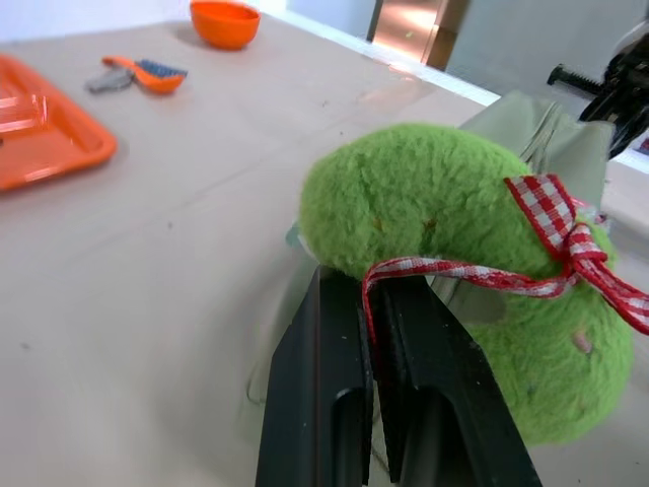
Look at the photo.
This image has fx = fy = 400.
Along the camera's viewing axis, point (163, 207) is 12.7 in out.
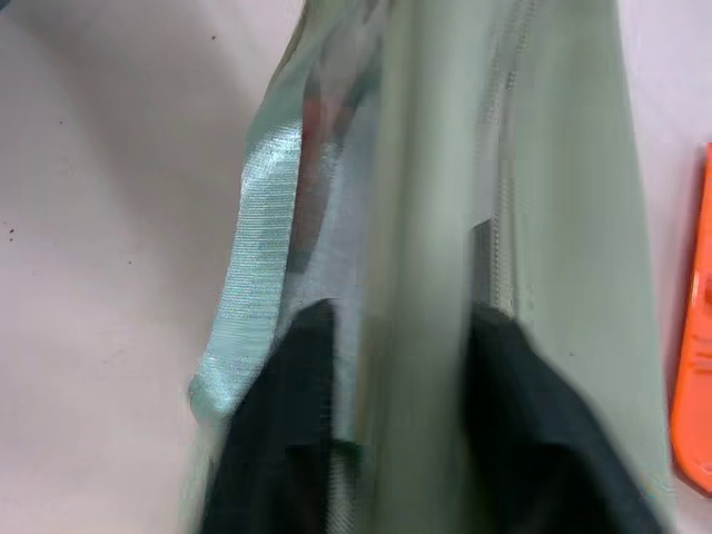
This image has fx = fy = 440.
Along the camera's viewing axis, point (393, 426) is 2.9 in out.
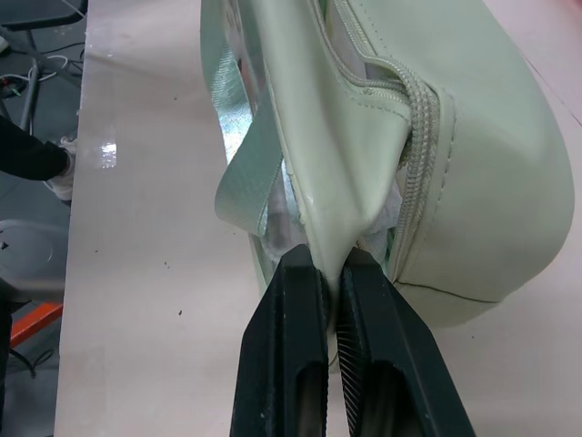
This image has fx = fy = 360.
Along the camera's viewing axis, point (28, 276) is 14.9 in out.
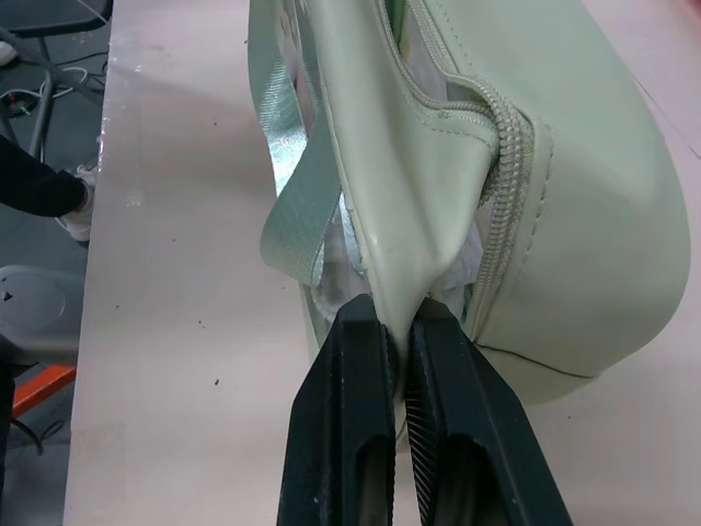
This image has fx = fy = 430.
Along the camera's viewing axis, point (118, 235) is 10.1 in out.
